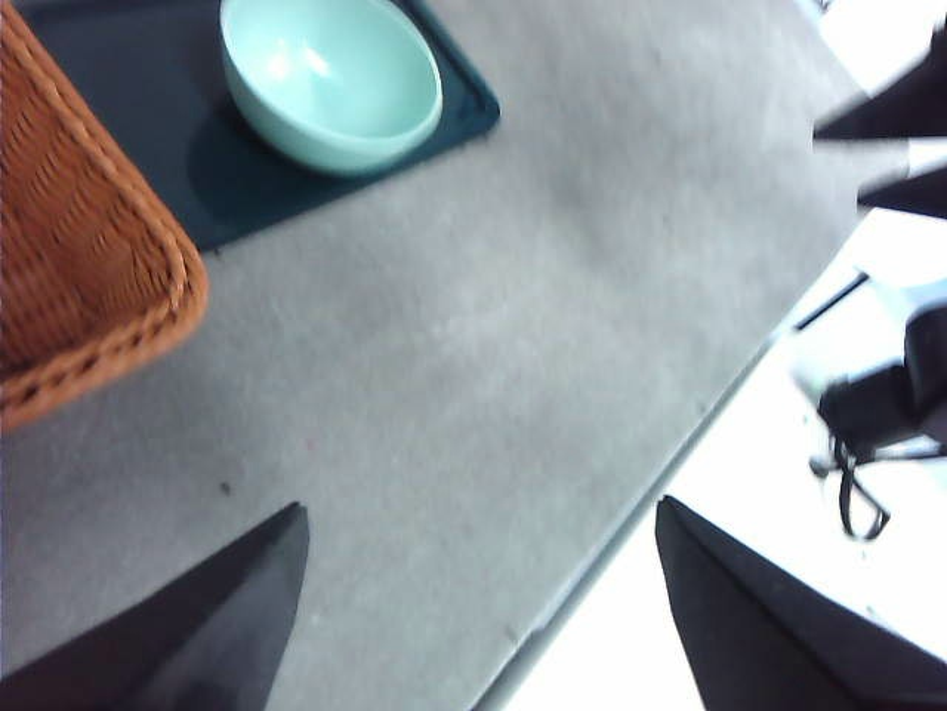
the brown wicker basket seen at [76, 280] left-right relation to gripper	left
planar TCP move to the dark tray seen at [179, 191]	0.158 m left, 0.029 m up
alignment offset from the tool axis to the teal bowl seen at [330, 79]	0.098 m left, 0.086 m up
